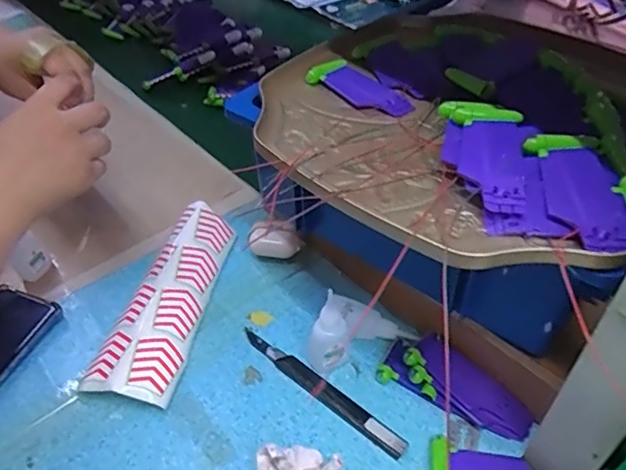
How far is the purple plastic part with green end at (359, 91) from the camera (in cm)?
44.5
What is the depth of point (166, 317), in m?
0.496
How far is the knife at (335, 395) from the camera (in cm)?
45.0
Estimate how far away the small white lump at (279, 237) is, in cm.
55.8
